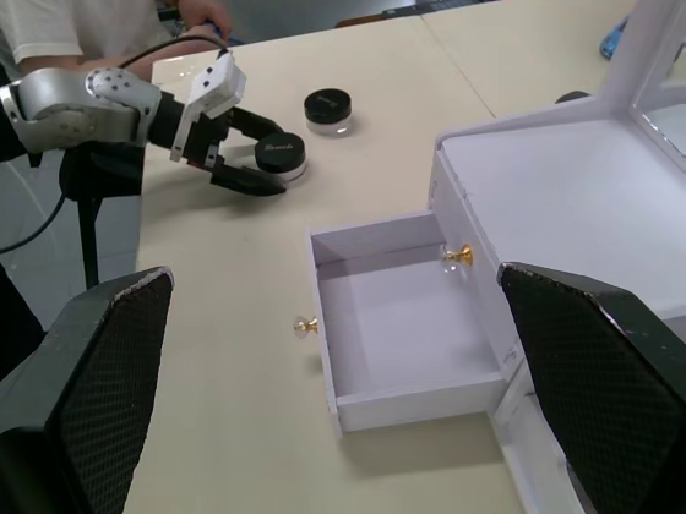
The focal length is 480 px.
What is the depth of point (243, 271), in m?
0.447
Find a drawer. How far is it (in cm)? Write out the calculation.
Position in the image: (407, 354)
Edge pixels: (391, 221), (420, 420)
Apparent span = sqrt((420 - 391)**2 + (420 - 221)**2) = 201 px
True span ~ 14.8 cm
Depth = focal length * true span / apparent span = 480 * 14.8 / 201 = 35.3 cm
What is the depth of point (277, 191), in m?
0.498
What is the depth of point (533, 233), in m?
0.283
